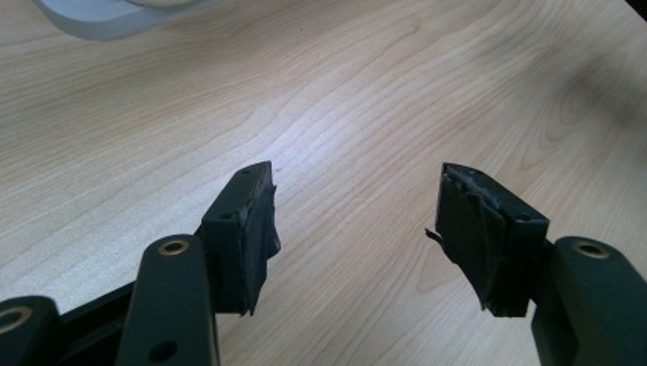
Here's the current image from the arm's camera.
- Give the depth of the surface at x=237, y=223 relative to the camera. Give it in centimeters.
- I'd estimate 7.1 cm.
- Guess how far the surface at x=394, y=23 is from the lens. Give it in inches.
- Its depth is about 9.7 in.
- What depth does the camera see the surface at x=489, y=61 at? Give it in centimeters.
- Approximately 26.7 cm.
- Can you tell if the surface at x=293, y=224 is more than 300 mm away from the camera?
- Nope
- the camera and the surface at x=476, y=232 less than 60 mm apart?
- Nope
